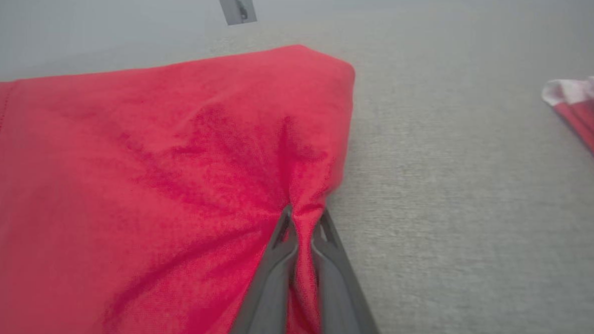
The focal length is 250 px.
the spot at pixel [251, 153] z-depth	11 cm
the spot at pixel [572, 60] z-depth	18 cm
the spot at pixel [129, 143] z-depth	13 cm
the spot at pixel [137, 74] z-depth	15 cm
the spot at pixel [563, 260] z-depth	9 cm
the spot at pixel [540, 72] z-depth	17 cm
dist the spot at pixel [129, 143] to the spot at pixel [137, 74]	5 cm
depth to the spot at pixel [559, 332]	8 cm
